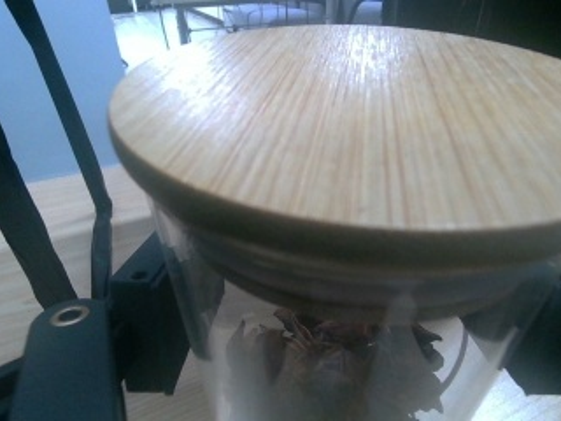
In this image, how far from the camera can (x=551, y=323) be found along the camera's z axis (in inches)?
2.73

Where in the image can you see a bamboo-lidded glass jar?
(383, 176)

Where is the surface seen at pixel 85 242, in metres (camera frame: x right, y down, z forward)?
(-0.147, 0.024, 0.293)

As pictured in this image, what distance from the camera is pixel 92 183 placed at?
309 mm

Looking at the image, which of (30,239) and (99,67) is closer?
(30,239)

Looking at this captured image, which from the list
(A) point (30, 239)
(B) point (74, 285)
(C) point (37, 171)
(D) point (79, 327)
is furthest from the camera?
(C) point (37, 171)

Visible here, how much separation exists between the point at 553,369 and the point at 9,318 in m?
0.270

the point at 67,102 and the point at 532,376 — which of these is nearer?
the point at 532,376

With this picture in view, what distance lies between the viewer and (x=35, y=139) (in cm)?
138.0

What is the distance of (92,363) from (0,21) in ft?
4.989

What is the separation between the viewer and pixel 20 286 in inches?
10.08

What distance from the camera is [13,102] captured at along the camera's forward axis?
130.0 cm

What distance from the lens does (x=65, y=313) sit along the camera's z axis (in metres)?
0.070

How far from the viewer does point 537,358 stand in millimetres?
73

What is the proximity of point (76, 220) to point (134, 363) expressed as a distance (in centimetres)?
28.1

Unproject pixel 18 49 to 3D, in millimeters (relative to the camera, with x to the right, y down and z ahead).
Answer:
(-829, -509, 1240)

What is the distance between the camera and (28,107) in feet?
4.352

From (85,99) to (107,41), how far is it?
9.04 inches
